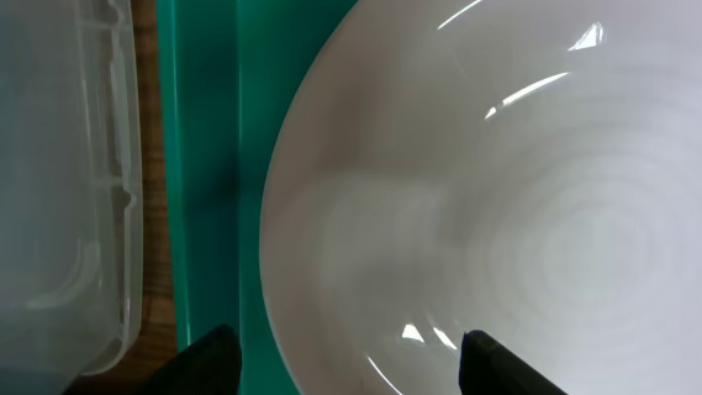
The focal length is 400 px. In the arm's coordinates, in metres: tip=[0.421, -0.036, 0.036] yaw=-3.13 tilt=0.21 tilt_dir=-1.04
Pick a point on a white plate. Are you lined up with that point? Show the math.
White plate: at (505, 189)
Going straight down, the gripper lands at: (358, 285)
Gap right in the image ≈ 0.040 m
Gap up in the image ≈ 0.033 m
Image right, in the arm's axes = (cos(yaw), sin(yaw)) = (cos(-3.13), sin(-3.13)) = (-1.000, -0.012)
Image up, in the arm's axes = (-sin(yaw), cos(yaw)) = (0.012, -1.000)
Move = gap right × image right + gap up × image up = 0.040 × (-1.000, -0.012) + 0.033 × (0.012, -1.000) = (-0.040, -0.033) m
New position = tip + move = (0.421, -0.036) + (-0.040, -0.033) = (0.381, -0.069) m
Length of the move = √((-0.040)² + (-0.033)²) = 0.052 m
Lined up (within 0.02 m)? 0.052 ≥ 0.02, so no
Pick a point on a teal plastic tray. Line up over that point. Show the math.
Teal plastic tray: at (244, 30)
Going straight down, the gripper lands at: (358, 285)
Gap right in the image ≈ -0.034 m
Gap up in the image ≈ 0.074 m
Image right, in the arm's axes = (cos(yaw), sin(yaw)) = (cos(-3.13), sin(-3.13)) = (-1.000, -0.012)
Image up, in the arm's axes = (-sin(yaw), cos(yaw)) = (0.012, -1.000)
Move = gap right × image right + gap up × image up = -0.034 × (-1.000, -0.012) + 0.074 × (0.012, -1.000) = (0.035, -0.074) m
New position = tip + move = (0.421, -0.036) + (0.035, -0.074) = (0.456, -0.110) m
Length of the move = √(0.035² + (-0.074)²) = 0.082 m
Lined up before the move (within 0.02 m)? 0.082 ≥ 0.02, so no
